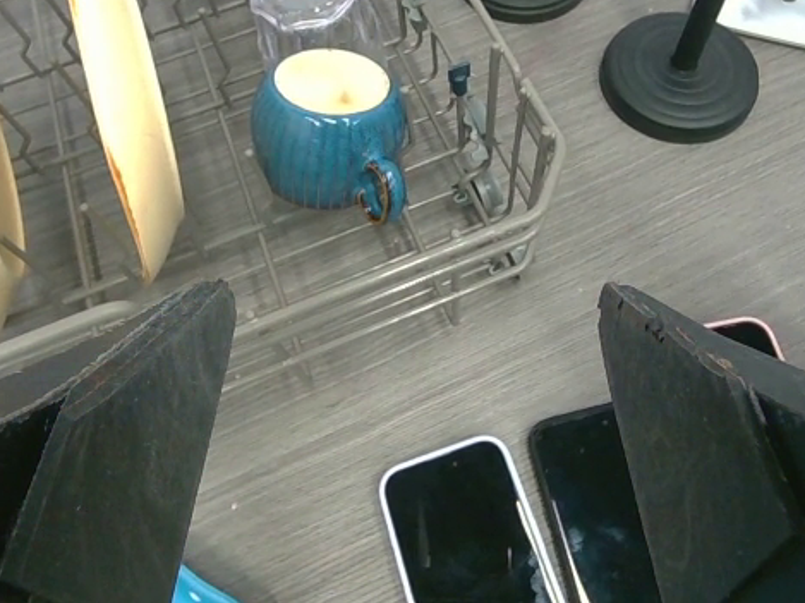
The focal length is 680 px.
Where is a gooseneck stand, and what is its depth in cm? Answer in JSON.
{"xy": [690, 95], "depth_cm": 46.8}
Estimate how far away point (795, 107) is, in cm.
48.1
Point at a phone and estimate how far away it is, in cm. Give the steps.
Position in the image: (472, 560)
Edge pixels: (401, 571), (535, 523)
Size in pixels = √((535 − 401)² + (571 − 523)²) = 142 px
Real size ≈ 7.4 cm
Depth = focal length × real size / size in pixels = 680 × 7.4 / 142 = 35.4 cm
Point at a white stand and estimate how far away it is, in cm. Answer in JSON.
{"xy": [769, 6], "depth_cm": 51.4}
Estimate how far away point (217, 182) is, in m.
0.464
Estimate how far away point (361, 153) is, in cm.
35.1
